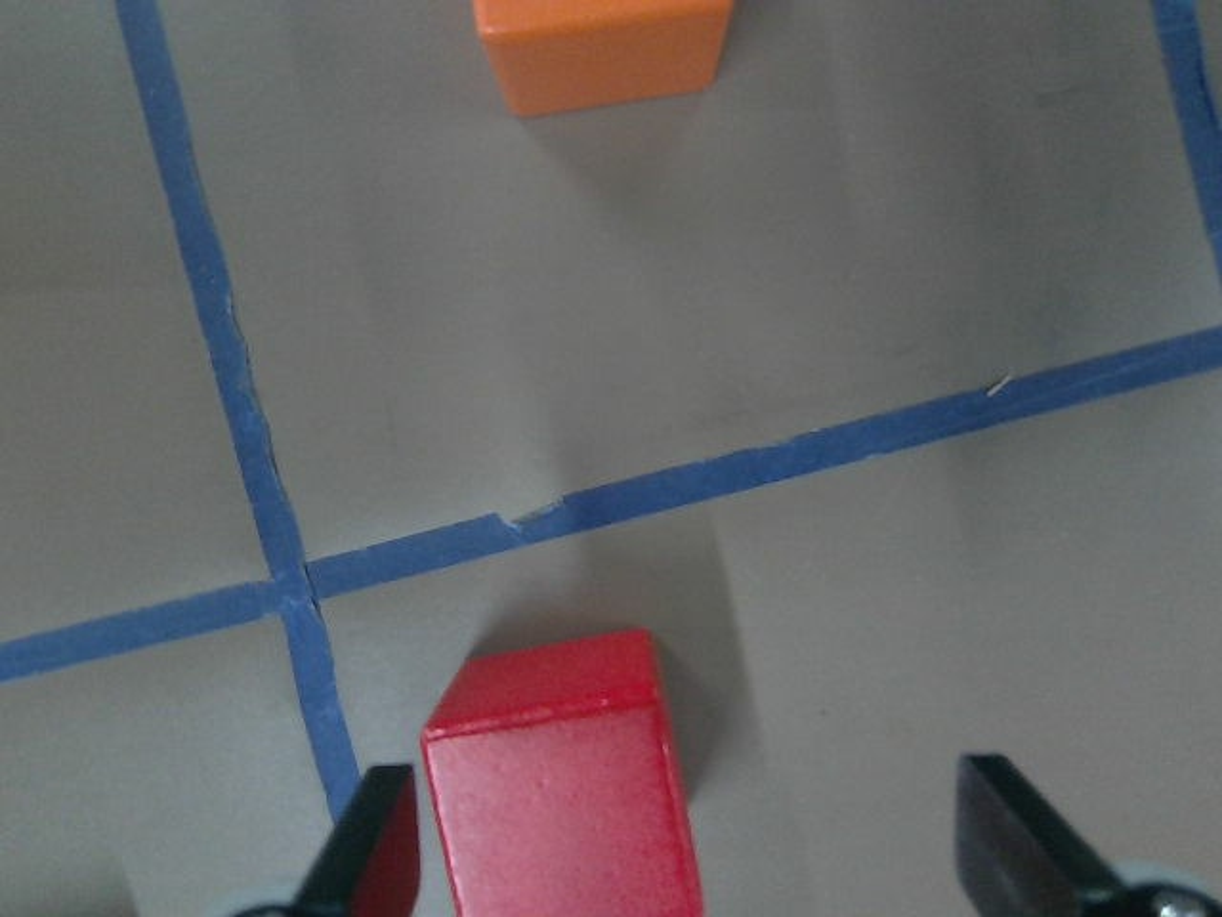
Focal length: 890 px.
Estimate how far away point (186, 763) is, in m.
0.22
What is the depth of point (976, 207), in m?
0.21
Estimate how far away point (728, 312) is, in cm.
21.5
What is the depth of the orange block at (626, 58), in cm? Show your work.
Physical span ≈ 5.1 cm
Edges: (487, 58), (718, 58)
Span in pixels = 718 - 487 = 231 px
Depth = focal length * physical span / span in pixels = 890 * 5.1 / 231 = 19.6 cm
